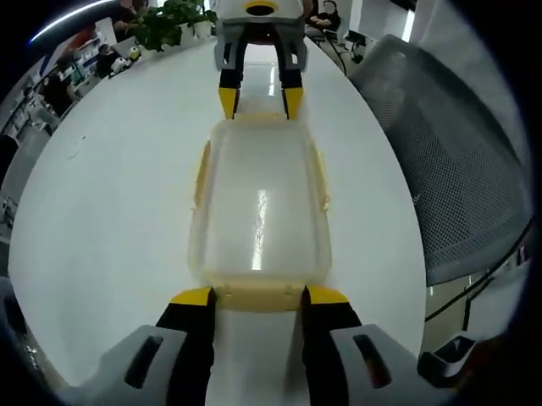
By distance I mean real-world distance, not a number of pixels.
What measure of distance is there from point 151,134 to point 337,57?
490 mm

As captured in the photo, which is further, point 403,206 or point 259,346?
point 403,206

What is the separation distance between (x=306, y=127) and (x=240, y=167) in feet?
0.32

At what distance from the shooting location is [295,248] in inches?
5.34

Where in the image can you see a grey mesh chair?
(449,169)

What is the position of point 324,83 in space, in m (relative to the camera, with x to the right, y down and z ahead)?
(0.107, -0.228, 0.268)

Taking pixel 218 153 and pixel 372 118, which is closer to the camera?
pixel 218 153

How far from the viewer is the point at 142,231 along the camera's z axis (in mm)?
142

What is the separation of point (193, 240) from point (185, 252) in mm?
12

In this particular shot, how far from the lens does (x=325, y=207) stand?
0.15 meters

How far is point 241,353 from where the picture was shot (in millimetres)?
100

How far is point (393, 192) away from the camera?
0.532ft

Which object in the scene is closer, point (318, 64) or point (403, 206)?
point (403, 206)

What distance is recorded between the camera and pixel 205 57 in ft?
1.21

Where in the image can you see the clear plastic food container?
(261,203)

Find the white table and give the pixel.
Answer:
(109, 211)

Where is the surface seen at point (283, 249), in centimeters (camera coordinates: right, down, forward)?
(1.2, 3.5, 13.5)

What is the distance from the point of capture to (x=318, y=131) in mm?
199

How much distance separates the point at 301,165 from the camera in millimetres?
170

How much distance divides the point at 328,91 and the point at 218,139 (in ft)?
0.69

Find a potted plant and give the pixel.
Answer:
[170,21]
